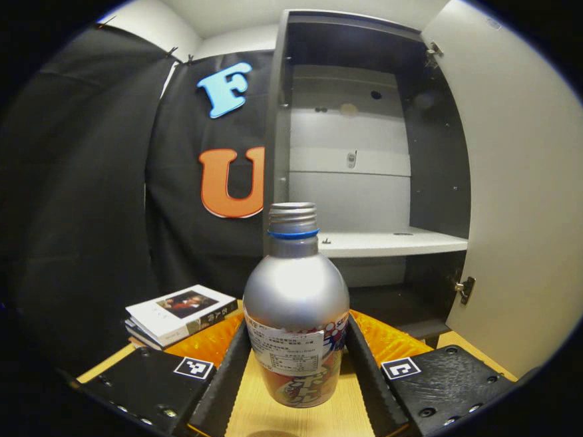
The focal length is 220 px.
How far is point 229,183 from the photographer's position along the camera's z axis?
2.408 ft

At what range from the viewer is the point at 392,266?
1.727 ft

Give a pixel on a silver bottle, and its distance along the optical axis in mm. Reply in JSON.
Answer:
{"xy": [295, 297], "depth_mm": 93}

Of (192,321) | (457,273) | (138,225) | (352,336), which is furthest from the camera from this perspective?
(138,225)

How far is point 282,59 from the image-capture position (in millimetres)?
264

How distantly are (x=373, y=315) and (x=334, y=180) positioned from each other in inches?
14.95

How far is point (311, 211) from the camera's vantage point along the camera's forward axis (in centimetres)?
10.8

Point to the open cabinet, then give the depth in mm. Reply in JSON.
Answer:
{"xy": [373, 157], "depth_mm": 520}

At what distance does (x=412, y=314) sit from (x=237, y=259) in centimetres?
58.6

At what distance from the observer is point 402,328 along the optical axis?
1.024ft

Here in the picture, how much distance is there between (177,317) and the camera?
37.3 centimetres

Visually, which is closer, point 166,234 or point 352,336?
point 352,336

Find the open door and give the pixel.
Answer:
(532, 197)

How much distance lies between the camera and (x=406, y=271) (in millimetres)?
516

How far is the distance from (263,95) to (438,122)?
677 millimetres

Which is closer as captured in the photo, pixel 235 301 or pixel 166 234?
pixel 235 301

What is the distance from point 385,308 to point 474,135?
0.443 metres

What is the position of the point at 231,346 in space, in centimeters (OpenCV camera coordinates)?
(-3.4, 7.9, 9.3)

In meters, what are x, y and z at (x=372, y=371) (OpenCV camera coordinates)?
(0.034, 0.077, 0.065)

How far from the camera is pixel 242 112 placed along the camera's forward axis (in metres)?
0.741
